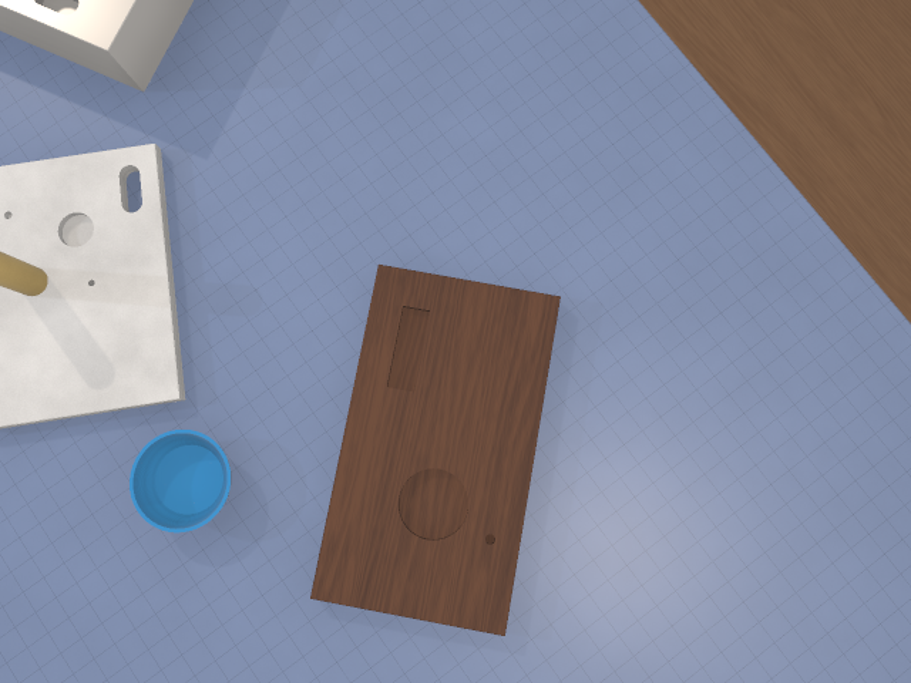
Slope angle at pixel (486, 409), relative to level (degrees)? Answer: Roughly 0 degrees.
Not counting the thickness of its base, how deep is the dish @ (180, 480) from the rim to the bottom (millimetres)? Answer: Roughly 14 millimetres.
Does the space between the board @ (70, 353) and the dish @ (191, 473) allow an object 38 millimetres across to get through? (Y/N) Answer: N.
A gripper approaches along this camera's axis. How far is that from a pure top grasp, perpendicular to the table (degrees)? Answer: Roughly 9 degrees.
